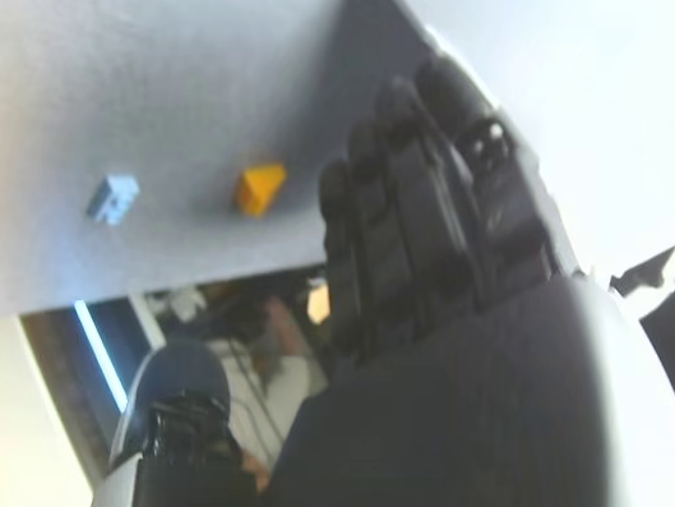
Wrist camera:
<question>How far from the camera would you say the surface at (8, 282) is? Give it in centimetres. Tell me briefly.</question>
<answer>Looks like 28.7 centimeters.</answer>
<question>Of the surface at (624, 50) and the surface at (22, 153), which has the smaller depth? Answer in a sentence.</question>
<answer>I'd say the surface at (624, 50).</answer>
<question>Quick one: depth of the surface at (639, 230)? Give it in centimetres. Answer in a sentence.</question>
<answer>Its depth is about 13.0 centimeters.</answer>
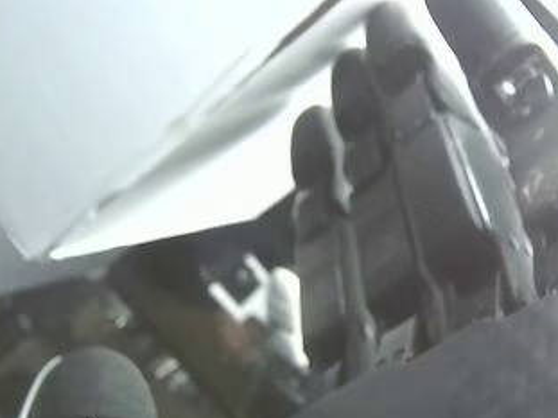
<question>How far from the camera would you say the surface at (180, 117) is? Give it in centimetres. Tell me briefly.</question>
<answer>Looks like 14.5 centimeters.</answer>
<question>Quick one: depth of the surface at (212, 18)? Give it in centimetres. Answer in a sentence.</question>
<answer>Its depth is about 14.1 centimeters.</answer>
